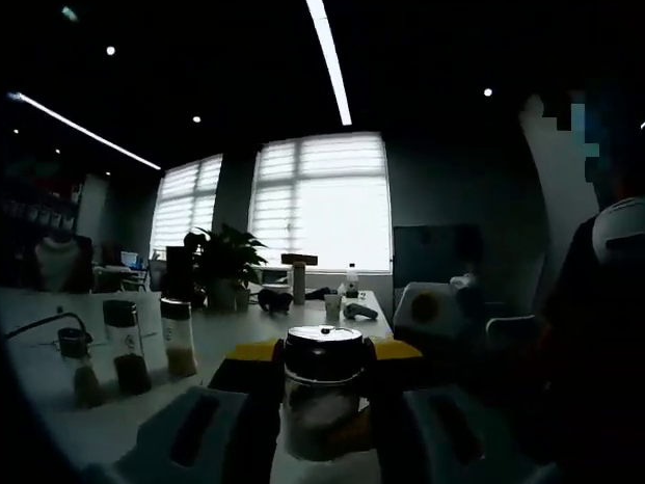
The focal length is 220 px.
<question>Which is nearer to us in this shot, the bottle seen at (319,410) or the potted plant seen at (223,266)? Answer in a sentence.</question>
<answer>The bottle is in front.</answer>
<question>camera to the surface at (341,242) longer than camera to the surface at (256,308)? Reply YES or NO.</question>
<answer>YES</answer>
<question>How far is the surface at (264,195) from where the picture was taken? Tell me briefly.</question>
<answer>2.74 m.</answer>
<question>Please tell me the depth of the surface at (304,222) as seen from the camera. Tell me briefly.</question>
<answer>Depth: 2.55 m.</answer>
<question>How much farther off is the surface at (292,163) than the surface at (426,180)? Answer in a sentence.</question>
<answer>The gap is 0.55 m.</answer>
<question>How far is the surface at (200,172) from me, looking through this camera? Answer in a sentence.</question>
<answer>It's roughly 3.08 m from the lens.</answer>
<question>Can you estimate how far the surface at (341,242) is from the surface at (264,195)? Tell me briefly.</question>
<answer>1.18 m or so.</answer>
